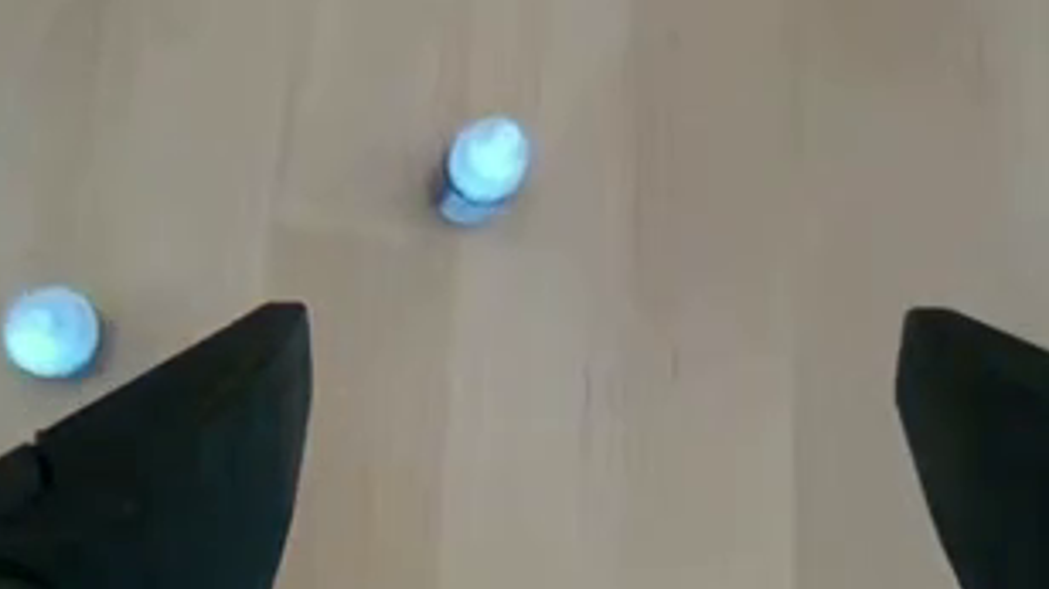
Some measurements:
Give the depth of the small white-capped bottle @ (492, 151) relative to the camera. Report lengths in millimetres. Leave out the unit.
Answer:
252
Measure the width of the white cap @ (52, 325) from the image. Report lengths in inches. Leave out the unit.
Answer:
0.7
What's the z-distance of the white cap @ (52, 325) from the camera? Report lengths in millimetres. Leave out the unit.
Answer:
216
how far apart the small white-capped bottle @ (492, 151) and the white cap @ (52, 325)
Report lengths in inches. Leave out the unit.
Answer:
3.9
